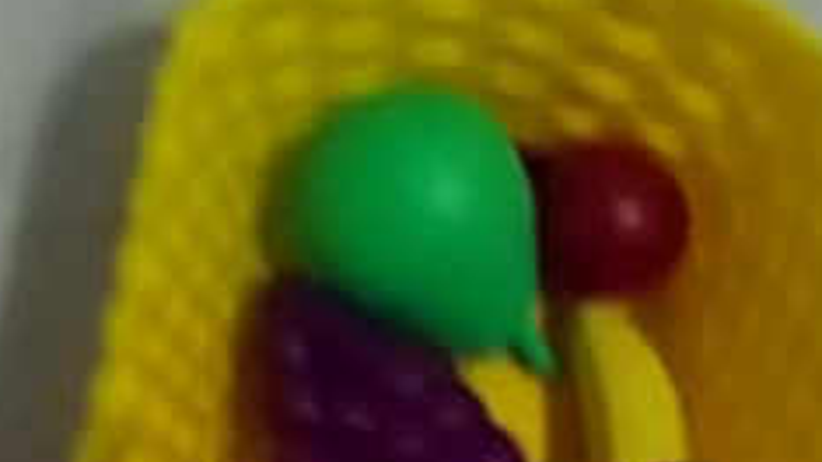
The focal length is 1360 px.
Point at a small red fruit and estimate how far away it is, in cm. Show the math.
Location: (610, 204)
Endpoints: (602, 140), (621, 293)
Apparent size = √((621 − 602)² + (293 − 140)²) = 154 px
Actual size ≈ 4.6 cm
Distance = focal length × actual size ÷ apparent size = 1360 × 4.6 ÷ 154 = 40.6 cm
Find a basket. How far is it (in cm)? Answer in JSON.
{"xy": [610, 43], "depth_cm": 38.5}
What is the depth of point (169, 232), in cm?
34.6
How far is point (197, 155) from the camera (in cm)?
35.5
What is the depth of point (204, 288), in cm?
36.5
